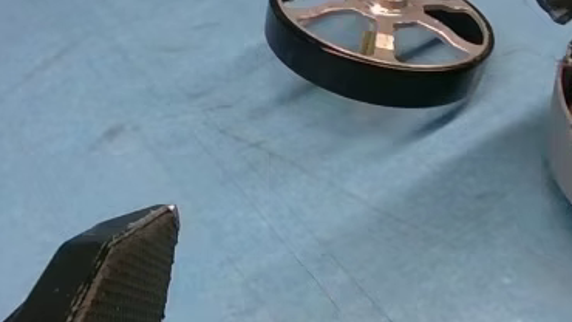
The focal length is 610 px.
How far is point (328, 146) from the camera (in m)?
0.203
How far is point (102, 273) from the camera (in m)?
0.075
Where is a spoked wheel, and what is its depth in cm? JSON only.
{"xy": [405, 20], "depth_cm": 21.1}
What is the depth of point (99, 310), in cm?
7.3
